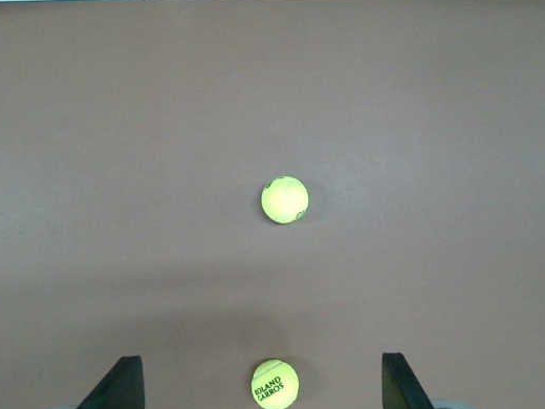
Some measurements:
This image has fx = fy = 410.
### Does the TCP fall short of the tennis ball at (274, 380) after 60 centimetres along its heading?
Nope

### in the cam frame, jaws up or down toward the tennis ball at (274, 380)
Down

